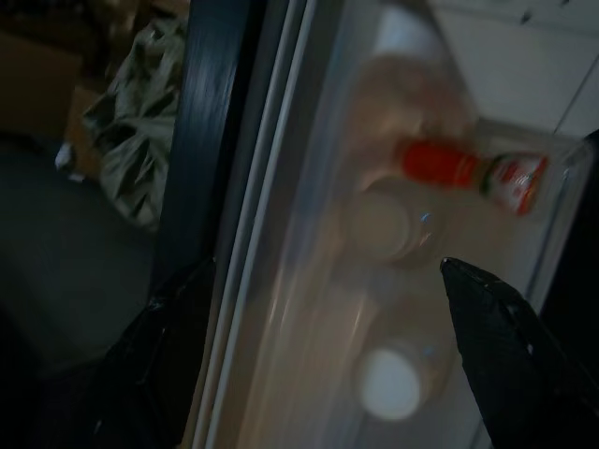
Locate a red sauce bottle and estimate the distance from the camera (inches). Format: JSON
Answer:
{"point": [468, 168], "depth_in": 10}
